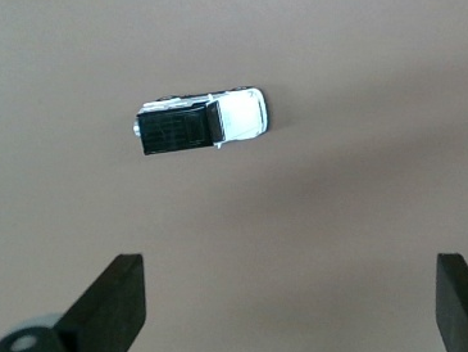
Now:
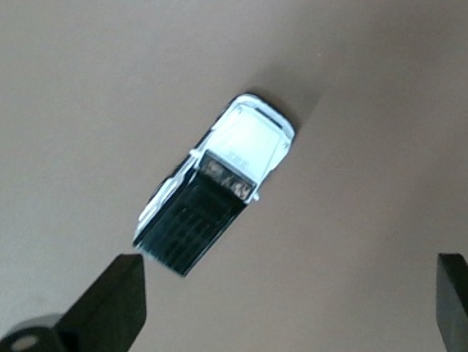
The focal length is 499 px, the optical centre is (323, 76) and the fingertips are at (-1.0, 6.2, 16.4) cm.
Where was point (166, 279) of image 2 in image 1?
[135, 149]
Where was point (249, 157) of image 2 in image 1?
[233, 122]
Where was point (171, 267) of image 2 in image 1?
[143, 143]
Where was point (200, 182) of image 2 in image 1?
[201, 113]
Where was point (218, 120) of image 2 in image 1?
[235, 91]
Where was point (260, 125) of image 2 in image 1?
[254, 111]
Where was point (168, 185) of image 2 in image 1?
[178, 101]
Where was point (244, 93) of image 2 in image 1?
[257, 88]
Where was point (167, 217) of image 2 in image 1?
[166, 116]
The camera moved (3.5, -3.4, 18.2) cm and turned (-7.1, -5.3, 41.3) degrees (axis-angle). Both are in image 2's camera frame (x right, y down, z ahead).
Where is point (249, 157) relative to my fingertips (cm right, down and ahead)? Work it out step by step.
Same point in image 1: (233, 122)
Lens distortion: small
Without the rotation = (233, 122) rotated by (7.1, 5.3, -41.3) degrees = (307, 96)
Disparity in y = 96 − 157 = -61 px
Pixels from centre = 96 − 76 = 20 px
Depth = (focal length × move down − pixels from centre × move ahead) / disparity = (499 × (-3.4) − 20 × 18.2) / (-61) = (-1696.6 − 364) / (-61) = -2060.6 / (-61) = 33.8 cm
Right of the camera = (x − centre x) × depth / focal length = (249 − 323) × 33.8 / 499 = -5.0 cm
Down from the camera = (y − centre y) × depth / focal length = (157 − 76) × 33.8 / 499 = 5.5 cm
From the fingertips = (right, down, depth) − fingertips = (-5.0, 5.5, 33.8) − (-1.0, 6.2, 16.4) = (-4.0, -0.7, 17.4) cm
Between the fingers? no
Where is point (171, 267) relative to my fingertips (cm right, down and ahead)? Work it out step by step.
Same point in image 1: (143, 143)
Lens distortion: small
Without the rotation = (143, 143) rotated by (7.1, 5.3, -41.3) degrees = (257, 167)
Disparity in y = 167 − 267 = -100 px
Pixels from centre = 167 − 76 = 91 px
Depth = (focal length × move down − pixels from centre × move ahead) / disparity = (499 × (-3.4) − 91 × 18.2) / (-100) = (-1696.6 − 1656.2) / (-100) = -3352.8 / (-100) = 33.5 cm
Right of the camera ≈ -10.3 cm
Down from the camera ≈ 13.0 cm
From the fingertips = (right, down, depth) − fingertips = (-10.3, 13.0, 33.5) − (-1.0, 6.2, 16.4) = (-9.3, 6.8, 17.1) cm
Between the fingers? no
